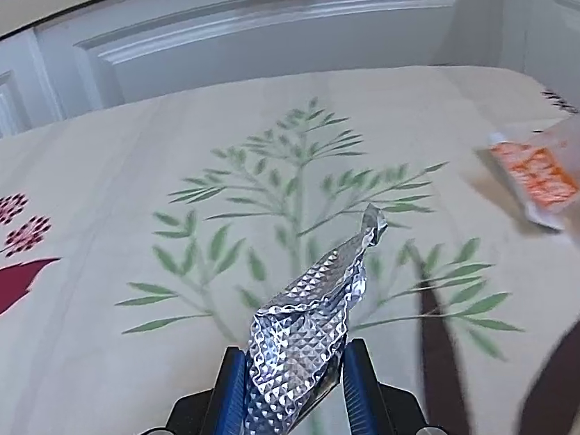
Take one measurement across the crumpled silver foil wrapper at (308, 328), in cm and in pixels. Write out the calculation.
True span ≈ 2.8 cm
Edges: (257, 311), (345, 341)
Span in the image = √((345 - 257)² + (341 - 311)²) = 93 px
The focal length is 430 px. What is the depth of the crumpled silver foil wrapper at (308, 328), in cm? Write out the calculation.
Distance = focal length × true span / span in the image = 430 × 2.8 / 93 = 12.9 cm
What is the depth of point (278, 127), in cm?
32.7
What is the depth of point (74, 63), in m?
0.53
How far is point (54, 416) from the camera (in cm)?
15.4
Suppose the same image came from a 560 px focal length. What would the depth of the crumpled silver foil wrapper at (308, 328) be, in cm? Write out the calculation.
Distance = focal length × true span / span in the image = 560 × 2.8 / 93 = 16.9 cm
